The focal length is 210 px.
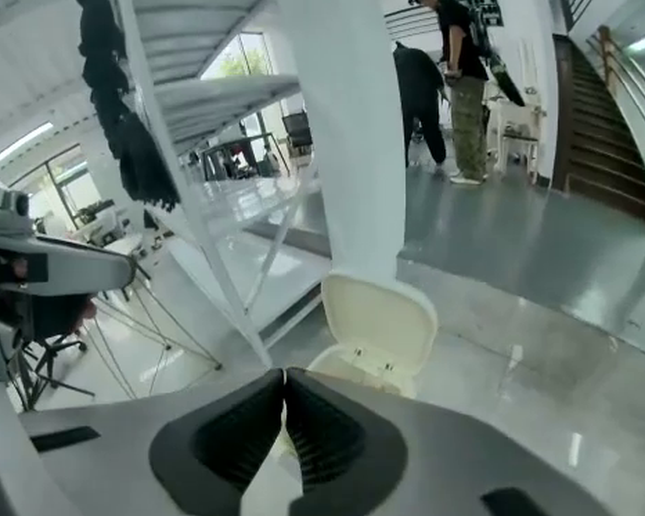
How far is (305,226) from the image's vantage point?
1.257 m

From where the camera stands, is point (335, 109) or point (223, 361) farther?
point (223, 361)

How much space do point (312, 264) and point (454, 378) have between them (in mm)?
848

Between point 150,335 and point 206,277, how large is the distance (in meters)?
0.567

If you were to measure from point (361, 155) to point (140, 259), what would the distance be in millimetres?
3110

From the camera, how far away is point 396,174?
2.368 feet

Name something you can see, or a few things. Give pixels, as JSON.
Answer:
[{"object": "white rack", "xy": [191, 72]}, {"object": "staircase", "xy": [612, 126]}]

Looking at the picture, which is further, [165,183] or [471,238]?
[471,238]

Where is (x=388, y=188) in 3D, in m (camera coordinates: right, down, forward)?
(0.234, -0.241, 0.710)

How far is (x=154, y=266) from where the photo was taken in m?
1.971

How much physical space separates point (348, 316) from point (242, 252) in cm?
116.9

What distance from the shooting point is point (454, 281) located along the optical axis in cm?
74.9

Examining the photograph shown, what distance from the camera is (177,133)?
34.87 inches

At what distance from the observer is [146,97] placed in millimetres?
295

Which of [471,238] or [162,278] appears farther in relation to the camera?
[162,278]

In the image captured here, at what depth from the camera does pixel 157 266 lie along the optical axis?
6.423ft

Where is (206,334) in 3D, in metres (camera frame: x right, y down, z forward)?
(-0.661, 0.448, 1.045)

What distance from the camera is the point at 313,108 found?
1.898 ft
